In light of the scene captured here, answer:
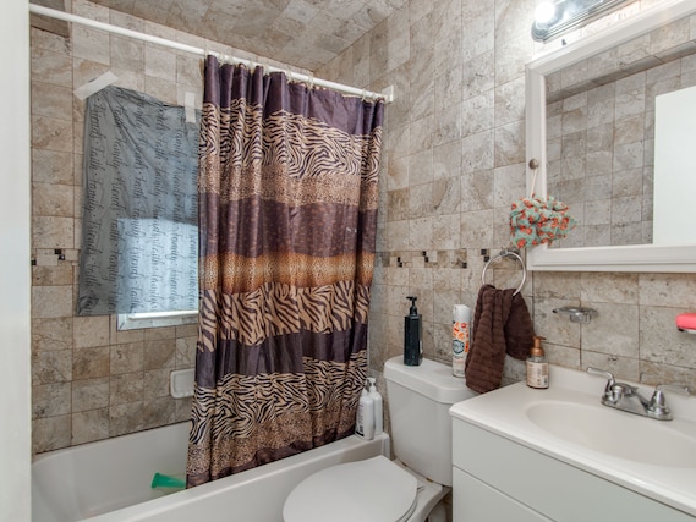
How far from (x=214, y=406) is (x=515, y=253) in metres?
1.28

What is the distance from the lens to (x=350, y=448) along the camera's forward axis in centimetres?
163

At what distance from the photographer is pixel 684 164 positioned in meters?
0.89

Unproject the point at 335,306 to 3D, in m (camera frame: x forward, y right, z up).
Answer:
(1.72, -0.06, -0.22)

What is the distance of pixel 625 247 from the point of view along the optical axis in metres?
0.96

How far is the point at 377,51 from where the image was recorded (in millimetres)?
1891

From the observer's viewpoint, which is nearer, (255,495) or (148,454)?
(255,495)

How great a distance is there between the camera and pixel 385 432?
5.79 ft

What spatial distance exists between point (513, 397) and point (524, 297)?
35 centimetres

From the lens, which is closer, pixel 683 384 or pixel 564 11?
pixel 683 384

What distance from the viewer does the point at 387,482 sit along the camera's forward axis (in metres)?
1.27

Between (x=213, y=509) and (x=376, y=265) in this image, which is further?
(x=376, y=265)

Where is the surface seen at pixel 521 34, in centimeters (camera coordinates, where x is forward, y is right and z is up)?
(124, 62, 80)

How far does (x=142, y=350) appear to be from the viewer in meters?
1.83

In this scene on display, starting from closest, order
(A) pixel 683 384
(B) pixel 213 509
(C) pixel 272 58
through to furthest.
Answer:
(A) pixel 683 384, (B) pixel 213 509, (C) pixel 272 58

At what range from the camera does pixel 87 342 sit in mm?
1714

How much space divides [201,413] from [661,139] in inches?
67.5

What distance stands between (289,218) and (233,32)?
121 cm

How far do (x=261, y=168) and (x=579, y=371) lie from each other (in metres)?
1.38

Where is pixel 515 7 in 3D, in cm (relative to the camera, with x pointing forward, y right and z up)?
(125, 60, 91)

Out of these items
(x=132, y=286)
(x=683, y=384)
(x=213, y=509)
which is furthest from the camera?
(x=132, y=286)

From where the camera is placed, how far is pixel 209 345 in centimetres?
135

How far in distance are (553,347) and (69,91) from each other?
2.34 meters
